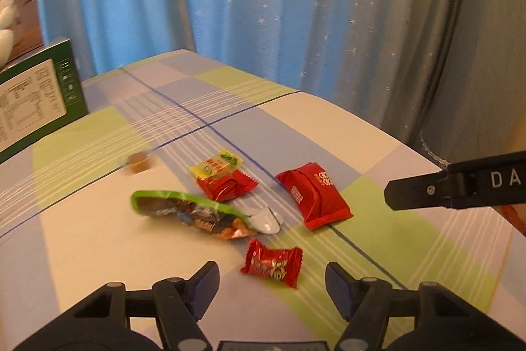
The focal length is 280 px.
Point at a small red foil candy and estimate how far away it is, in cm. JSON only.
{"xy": [320, 203], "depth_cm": 22.0}
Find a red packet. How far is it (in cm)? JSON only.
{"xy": [228, 187], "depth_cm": 22.8}
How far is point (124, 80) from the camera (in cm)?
44.7
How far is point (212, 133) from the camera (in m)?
0.31
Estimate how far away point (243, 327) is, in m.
0.16
